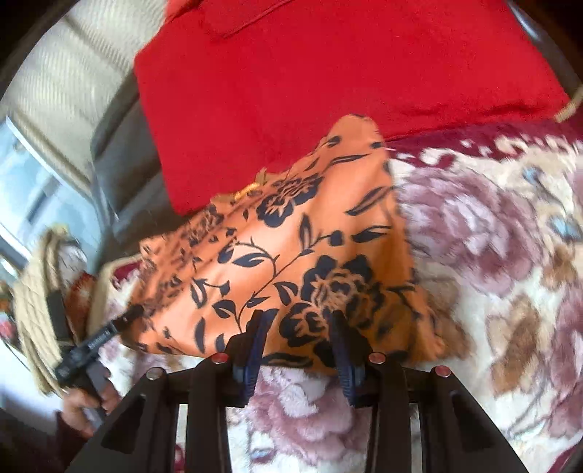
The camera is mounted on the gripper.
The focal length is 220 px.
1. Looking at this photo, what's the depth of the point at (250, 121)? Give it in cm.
30cm
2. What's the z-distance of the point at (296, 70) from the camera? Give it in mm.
234mm
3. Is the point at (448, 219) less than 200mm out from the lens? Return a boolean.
true
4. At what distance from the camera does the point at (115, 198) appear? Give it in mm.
542mm
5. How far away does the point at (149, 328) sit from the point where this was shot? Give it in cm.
22cm
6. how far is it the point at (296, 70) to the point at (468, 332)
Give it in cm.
35cm
